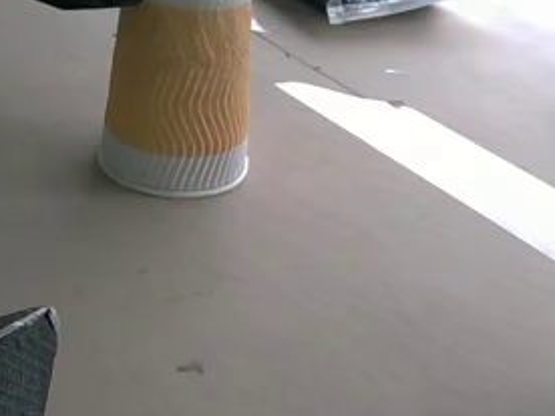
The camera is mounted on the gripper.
Q1. In terms of depth, which comes first from the camera: pixel <549, 91> or pixel <366, 205>?
A1. Pixel <366, 205>.

Q2. Find the distance between pixel <340, 218> and the camera. Round it.
A2. 34cm.

Q3. Depth reading at pixel <163, 191>? Round it.
A3. 32cm.

